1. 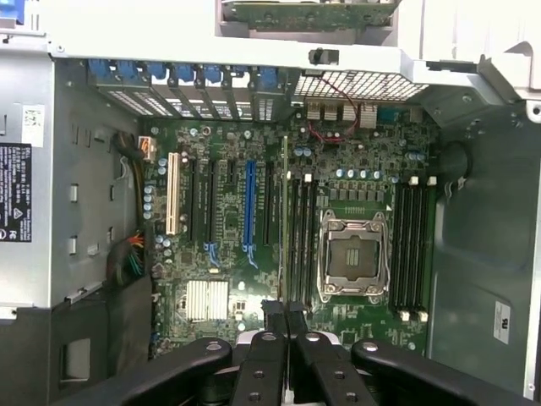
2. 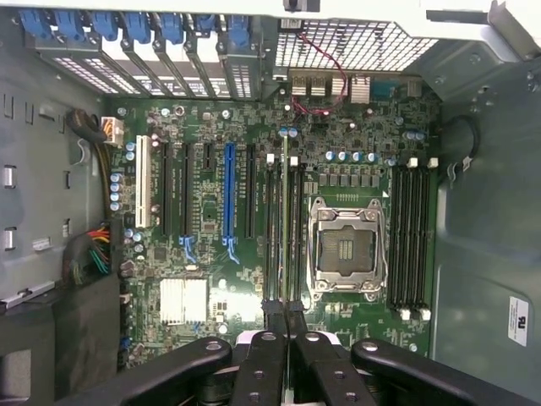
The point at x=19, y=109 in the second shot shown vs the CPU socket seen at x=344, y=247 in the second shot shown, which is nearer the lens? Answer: The point at x=19, y=109 in the second shot shown.
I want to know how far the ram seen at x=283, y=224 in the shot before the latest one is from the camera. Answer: Approx. 14 inches.
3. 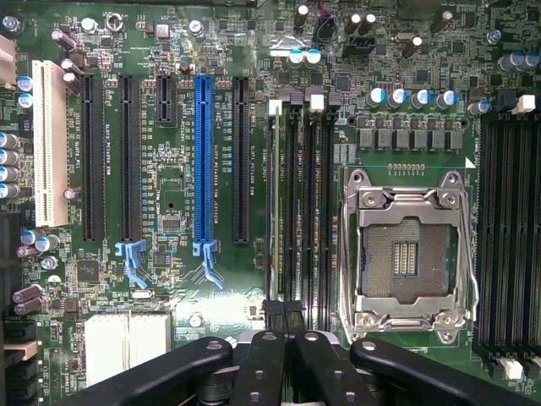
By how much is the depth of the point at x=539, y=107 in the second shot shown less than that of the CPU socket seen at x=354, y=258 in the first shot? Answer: 6 inches.
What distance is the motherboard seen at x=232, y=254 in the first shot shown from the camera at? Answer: Approx. 14 inches.
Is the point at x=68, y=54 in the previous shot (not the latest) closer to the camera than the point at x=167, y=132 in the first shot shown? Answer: Yes.
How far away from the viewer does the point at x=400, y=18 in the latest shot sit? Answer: Approx. 7 inches.
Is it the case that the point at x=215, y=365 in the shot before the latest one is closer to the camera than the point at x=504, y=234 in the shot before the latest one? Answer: Yes.
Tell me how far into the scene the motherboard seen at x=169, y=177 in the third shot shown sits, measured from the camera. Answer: Approx. 7 inches.
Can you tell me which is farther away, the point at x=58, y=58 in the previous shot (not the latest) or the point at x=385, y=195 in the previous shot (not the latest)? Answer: The point at x=385, y=195 in the previous shot (not the latest).
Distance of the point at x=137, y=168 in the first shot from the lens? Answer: Approx. 14 inches.
